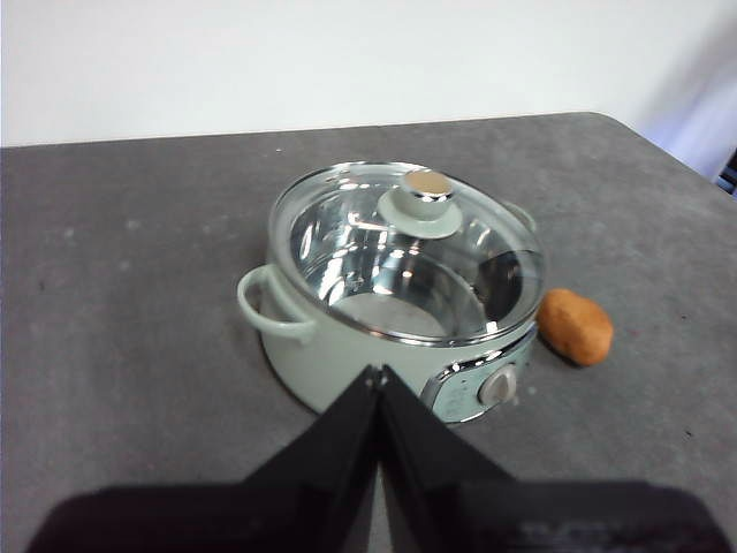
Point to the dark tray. I can't answer that: there isn't a dark tray in the photo.
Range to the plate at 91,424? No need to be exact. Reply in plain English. I don't see the plate anywhere in the frame.
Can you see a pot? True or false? true
